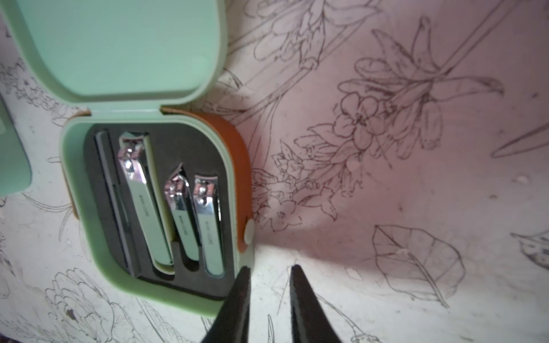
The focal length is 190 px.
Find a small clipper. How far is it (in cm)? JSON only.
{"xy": [204, 194], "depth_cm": 9.2}
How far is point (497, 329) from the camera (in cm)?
8.9
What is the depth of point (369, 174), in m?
0.086
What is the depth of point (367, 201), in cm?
9.0
